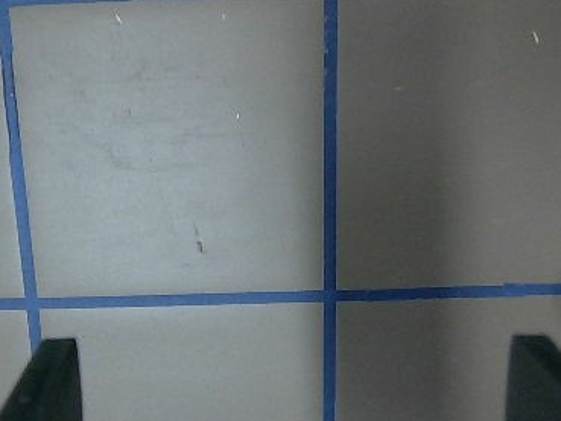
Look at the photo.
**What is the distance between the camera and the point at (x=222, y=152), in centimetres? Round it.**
53 centimeters.

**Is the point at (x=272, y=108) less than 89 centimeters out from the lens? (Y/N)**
Y.

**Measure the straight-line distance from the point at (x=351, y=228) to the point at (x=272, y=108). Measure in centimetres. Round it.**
11 centimeters.

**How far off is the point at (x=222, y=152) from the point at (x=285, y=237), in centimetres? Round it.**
8 centimeters.

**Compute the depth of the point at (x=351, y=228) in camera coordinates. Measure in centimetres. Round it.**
56 centimeters.

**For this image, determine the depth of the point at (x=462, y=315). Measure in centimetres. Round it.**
58 centimeters.

